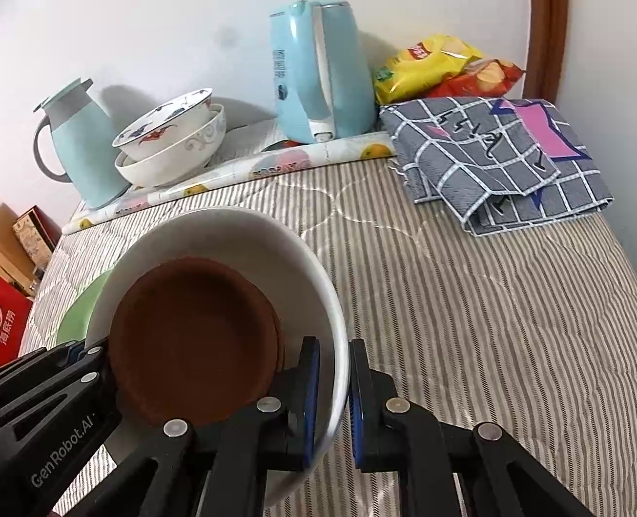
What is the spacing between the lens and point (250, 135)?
47.5 centimetres

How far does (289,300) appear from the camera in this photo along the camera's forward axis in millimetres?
127

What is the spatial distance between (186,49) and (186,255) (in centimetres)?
47.0

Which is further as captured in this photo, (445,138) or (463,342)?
(445,138)

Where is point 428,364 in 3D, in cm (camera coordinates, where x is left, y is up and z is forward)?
(-8.5, -8.2, 21.2)

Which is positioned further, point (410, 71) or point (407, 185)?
point (410, 71)

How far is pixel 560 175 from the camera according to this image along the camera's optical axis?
0.27m

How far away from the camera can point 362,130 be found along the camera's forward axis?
39.1cm

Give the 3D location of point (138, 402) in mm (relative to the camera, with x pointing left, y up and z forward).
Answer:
(73, -56, 94)

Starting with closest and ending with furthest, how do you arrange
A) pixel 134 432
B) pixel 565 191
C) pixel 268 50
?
pixel 134 432 → pixel 565 191 → pixel 268 50

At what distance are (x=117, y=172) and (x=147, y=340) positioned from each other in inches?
18.92

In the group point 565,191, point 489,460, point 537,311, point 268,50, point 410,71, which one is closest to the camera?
point 489,460

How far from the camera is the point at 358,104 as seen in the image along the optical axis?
0.36 metres

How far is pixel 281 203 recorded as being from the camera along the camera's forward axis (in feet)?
1.15

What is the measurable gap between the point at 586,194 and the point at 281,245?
0.36 metres

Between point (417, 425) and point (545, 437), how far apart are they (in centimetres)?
19.5

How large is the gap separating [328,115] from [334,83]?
1.74 inches

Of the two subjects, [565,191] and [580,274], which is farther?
[565,191]

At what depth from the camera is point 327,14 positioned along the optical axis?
0.880ft

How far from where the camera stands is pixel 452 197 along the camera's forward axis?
25.2 centimetres

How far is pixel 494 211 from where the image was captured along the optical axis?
0.889ft

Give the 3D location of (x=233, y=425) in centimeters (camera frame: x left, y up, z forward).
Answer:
(2.3, -4.3, 6.8)

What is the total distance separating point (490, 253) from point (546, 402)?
15.0cm
